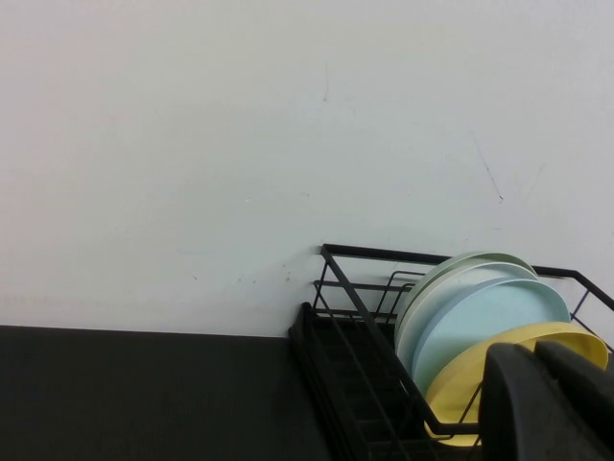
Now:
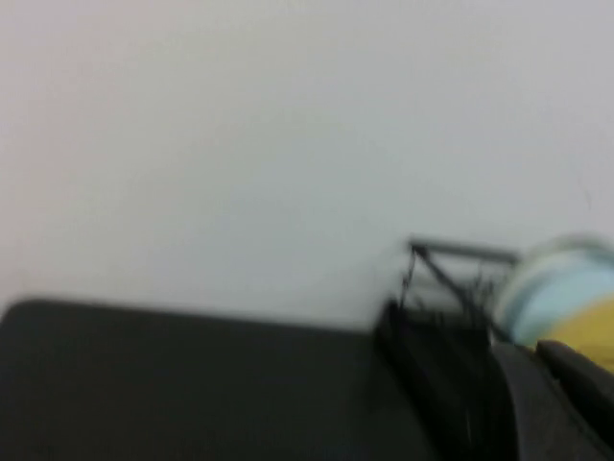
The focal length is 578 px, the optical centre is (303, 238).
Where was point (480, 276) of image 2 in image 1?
[393, 277]
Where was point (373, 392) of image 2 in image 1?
[279, 410]
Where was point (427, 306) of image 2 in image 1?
[340, 308]
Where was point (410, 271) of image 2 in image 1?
[322, 274]
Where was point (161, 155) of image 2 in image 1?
[48, 164]
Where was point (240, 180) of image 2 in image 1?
[139, 189]
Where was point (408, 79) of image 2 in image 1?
[320, 86]
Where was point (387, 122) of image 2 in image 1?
[298, 130]
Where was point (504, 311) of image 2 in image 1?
[410, 327]
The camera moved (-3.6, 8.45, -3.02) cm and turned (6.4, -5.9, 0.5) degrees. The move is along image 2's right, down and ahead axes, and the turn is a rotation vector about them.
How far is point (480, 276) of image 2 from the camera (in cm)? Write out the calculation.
Match in image 1: (393, 277)
Lens distortion: small
With the camera's turn undone = (393, 277) rotated by (-6.4, 5.9, -0.5) degrees = (458, 343)
Disparity in y = 343 - 276 = 67 px
Pixels from centre = 343 - 238 = 105 px
Depth = (focal length * move down - pixels from centre * move ahead) / disparity = (578 * 8.45 - 105 * (-3.02)) / 67 = (4884.1 - (-317.1)) / 67 = 5201.2 / 67 = 77.6 cm
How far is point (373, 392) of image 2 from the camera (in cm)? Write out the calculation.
Match in image 1: (279, 410)
Lens distortion: small
With the camera's turn undone = (279, 410) rotated by (-6.4, 5.9, -0.5) degrees = (341, 483)
Disparity in y = 483 - 392 = 91 px
Pixels from centre = 483 - 238 = 245 px
Depth = (focal length * move down - pixels from centre * move ahead) / disparity = (578 * 8.45 - 245 * (-3.02)) / 91 = (4884.1 - (-739.9)) / 91 = 5624 / 91 = 61.8 cm
